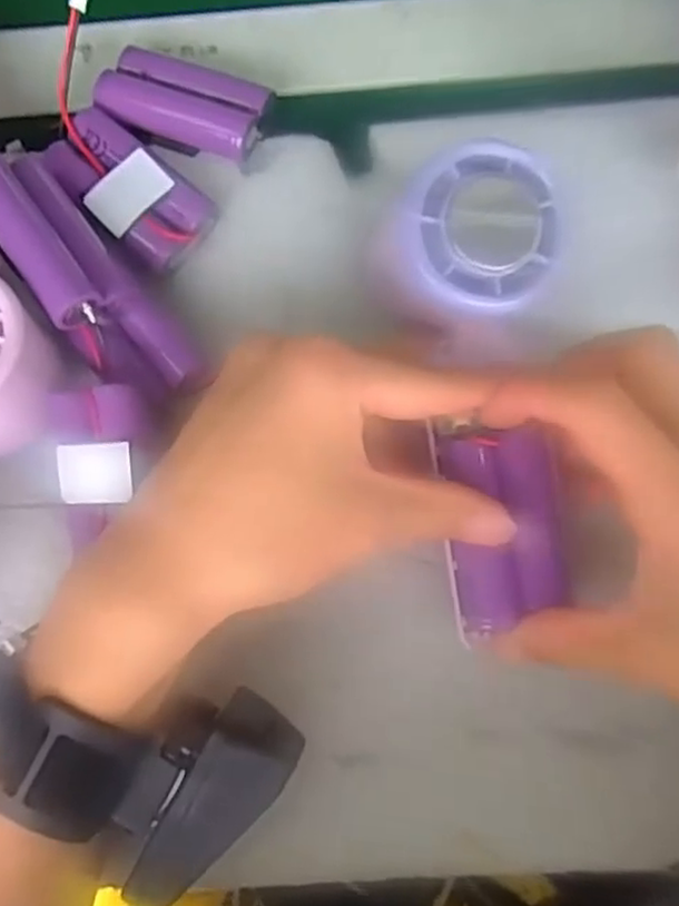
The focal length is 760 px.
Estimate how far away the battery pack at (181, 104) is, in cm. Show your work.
Edges: (98, 76), (257, 127)
Physical size ≈ 6.7 cm
Apparent size = √((257 − 98)² + (127 − 76)²) = 167 px
Distance from the camera = focal length × physical size ÷ apparent size = 760 × 6.7 ÷ 167 = 30.5 cm
